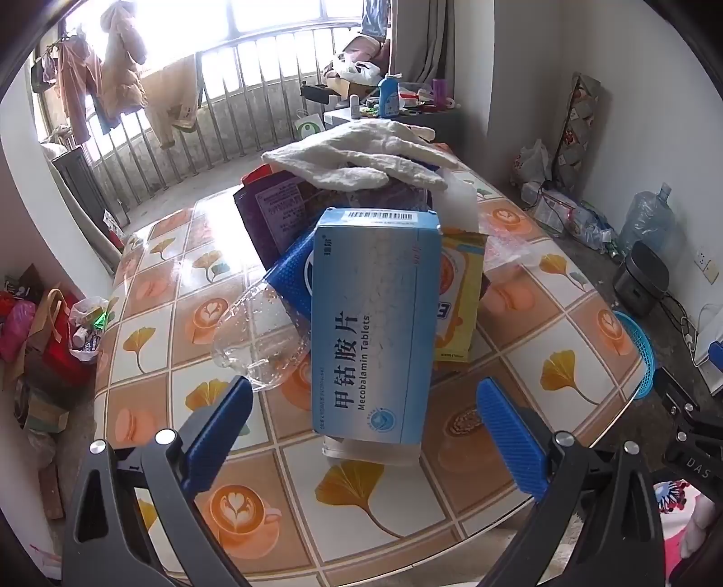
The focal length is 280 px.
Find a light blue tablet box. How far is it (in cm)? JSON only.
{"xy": [373, 325], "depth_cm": 15.7}
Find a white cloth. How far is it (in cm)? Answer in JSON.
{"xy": [362, 158], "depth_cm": 19.1}
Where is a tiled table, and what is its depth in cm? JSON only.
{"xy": [371, 501], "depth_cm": 15.3}
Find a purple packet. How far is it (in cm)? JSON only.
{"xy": [276, 212], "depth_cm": 21.0}
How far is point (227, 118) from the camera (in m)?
1.66
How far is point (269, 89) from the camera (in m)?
1.61
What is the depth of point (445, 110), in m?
1.02
